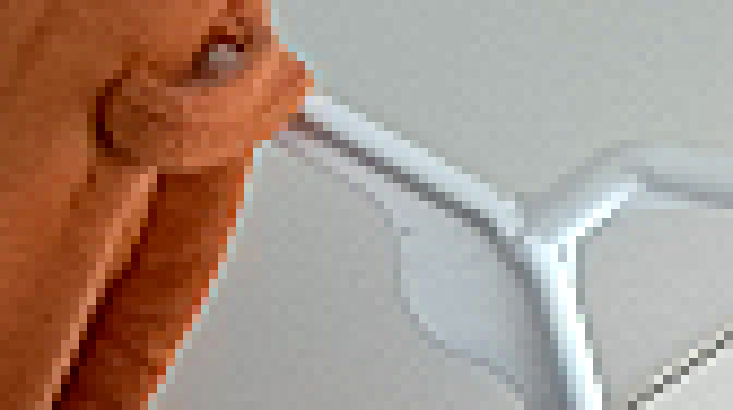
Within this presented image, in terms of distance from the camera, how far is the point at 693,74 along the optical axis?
1.191ft

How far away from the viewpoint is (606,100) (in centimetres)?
37.2

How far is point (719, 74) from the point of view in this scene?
36.3cm

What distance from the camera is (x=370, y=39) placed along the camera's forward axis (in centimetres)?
39.6

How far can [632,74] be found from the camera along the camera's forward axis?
1.205 feet

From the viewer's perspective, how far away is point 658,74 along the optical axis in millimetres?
365

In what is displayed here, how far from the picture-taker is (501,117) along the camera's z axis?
385 millimetres

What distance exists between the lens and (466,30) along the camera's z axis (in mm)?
385
